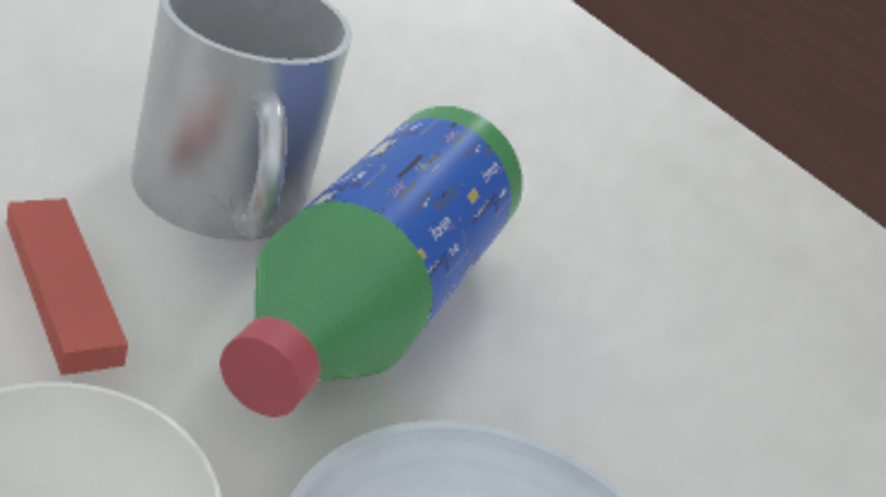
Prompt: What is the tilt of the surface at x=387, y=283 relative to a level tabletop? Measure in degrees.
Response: 47

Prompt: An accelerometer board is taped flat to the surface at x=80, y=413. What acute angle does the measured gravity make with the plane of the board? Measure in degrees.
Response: 29

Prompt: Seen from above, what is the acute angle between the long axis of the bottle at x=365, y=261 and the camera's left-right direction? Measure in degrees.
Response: 66

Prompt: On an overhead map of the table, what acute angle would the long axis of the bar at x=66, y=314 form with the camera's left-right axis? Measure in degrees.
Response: 60

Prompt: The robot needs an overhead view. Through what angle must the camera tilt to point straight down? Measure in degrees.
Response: 55

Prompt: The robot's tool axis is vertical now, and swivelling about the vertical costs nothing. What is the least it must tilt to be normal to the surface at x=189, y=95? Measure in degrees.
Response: 90

